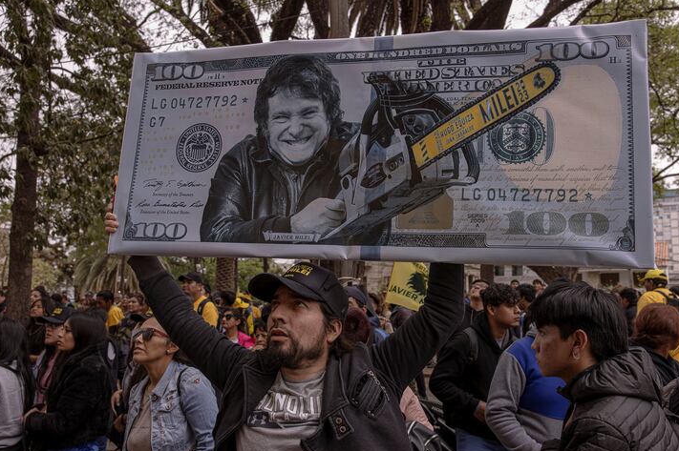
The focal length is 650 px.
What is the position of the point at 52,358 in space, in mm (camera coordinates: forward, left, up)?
(5304, 2333, -1086)

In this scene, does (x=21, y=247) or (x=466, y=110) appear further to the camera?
(x=21, y=247)

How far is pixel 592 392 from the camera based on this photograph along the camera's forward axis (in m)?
1.99

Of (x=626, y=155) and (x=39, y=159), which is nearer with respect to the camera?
(x=626, y=155)

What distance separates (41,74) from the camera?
8735 mm

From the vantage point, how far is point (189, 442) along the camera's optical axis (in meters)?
3.46

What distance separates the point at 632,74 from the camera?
7.88 feet

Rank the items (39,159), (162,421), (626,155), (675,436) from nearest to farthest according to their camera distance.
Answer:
(675,436), (626,155), (162,421), (39,159)

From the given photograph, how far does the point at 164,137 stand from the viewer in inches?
118

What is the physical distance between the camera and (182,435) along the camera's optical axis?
3425 millimetres

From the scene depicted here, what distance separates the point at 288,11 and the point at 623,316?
30.9 feet

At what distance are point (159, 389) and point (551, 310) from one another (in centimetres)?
222

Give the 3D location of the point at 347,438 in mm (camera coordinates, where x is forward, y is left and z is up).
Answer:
(2241, -26, -736)

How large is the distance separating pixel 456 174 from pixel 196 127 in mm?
1197

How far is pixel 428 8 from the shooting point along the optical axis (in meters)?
11.6

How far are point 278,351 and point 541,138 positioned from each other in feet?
4.19

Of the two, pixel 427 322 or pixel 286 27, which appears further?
pixel 286 27

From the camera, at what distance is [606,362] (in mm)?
2058

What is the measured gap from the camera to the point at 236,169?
286 centimetres

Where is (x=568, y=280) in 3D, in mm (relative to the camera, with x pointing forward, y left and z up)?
(2894, -1023, -247)

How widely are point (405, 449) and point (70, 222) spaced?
31.4ft

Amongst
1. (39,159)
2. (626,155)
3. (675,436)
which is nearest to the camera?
(675,436)

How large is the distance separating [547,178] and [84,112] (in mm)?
9174
